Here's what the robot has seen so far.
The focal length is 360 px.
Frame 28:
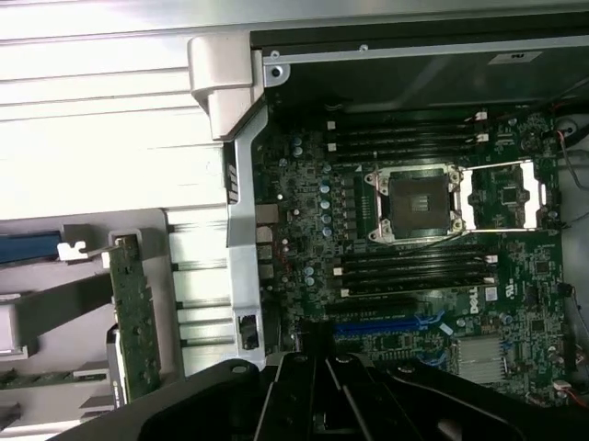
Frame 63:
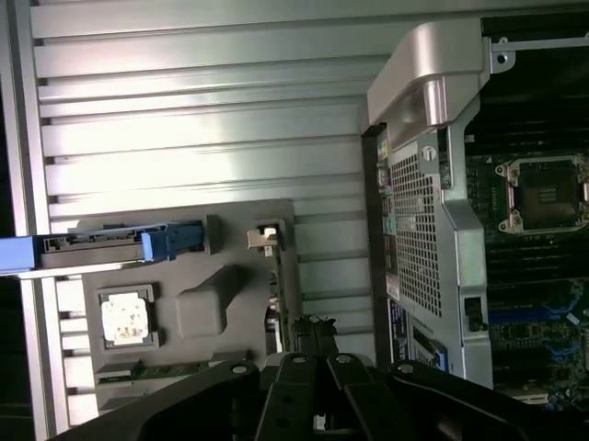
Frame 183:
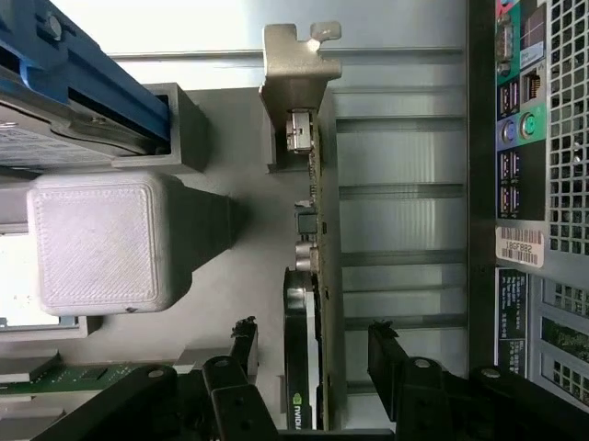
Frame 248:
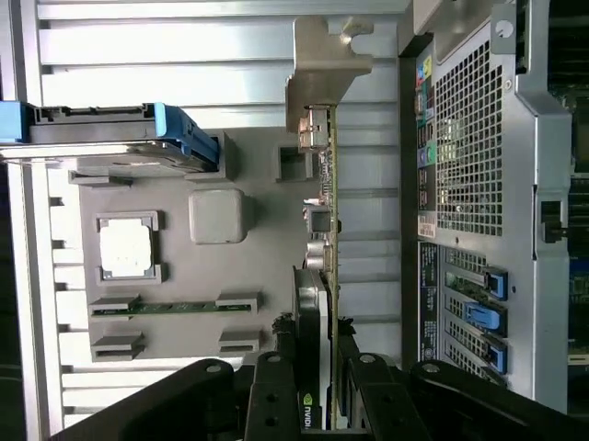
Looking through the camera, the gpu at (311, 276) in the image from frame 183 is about 14 cm away.
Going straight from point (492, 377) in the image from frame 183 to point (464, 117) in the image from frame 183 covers 16 cm.
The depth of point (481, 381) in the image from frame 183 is 10 cm.
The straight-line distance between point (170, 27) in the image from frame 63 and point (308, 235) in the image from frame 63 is 25 cm.
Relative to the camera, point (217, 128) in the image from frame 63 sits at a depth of 37 cm.
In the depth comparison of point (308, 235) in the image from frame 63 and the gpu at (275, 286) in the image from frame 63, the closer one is the gpu at (275, 286) in the image from frame 63.
